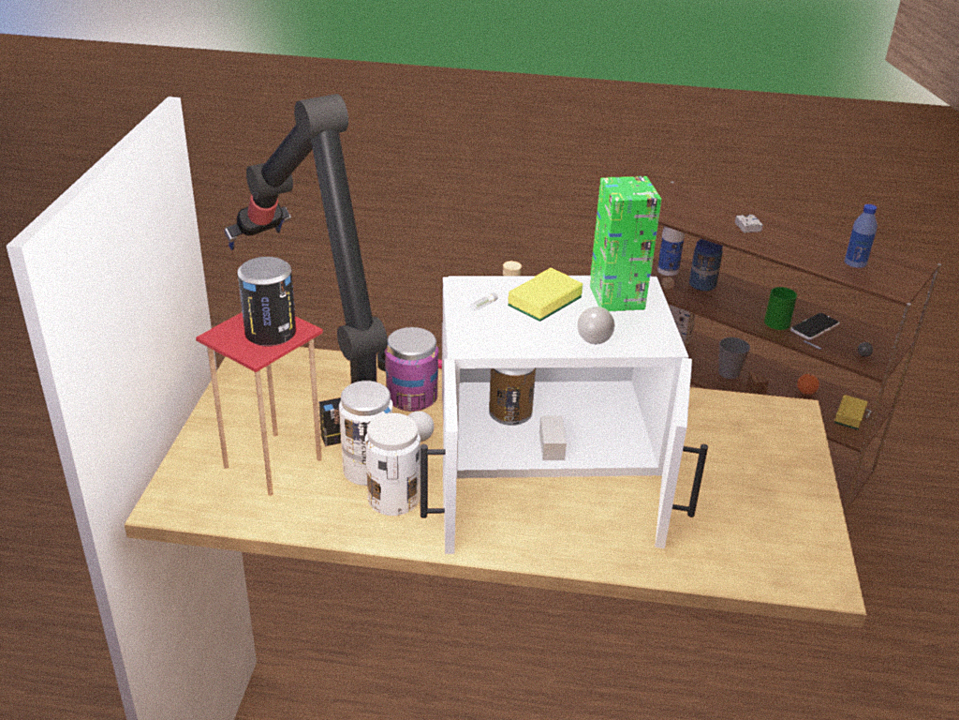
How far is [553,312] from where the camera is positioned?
161.3cm

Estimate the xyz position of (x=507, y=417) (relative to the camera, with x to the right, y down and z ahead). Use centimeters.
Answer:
(4.6, 9.5, 171.3)

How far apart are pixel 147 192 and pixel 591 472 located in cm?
81.9

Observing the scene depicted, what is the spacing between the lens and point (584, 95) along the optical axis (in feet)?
18.780

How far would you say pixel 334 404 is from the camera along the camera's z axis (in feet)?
5.474

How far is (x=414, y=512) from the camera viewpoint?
1572 millimetres

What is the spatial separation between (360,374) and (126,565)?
0.484 meters

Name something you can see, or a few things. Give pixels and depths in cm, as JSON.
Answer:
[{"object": "can", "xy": [267, 301], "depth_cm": 143.9}, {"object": "box", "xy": [624, 243], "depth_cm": 156.2}]

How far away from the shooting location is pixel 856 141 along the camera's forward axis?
5300 millimetres

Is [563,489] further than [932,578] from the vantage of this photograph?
No

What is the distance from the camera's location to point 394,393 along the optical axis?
69.33 inches

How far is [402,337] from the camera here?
1.747 m

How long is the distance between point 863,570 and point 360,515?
5.783 ft

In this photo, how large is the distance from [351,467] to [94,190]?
546mm

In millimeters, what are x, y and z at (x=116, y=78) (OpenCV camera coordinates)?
(-1994, -1547, 5711)

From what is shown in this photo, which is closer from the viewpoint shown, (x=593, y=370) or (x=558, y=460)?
(x=558, y=460)

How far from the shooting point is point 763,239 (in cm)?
282.5

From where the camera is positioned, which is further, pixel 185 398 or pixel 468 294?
pixel 185 398
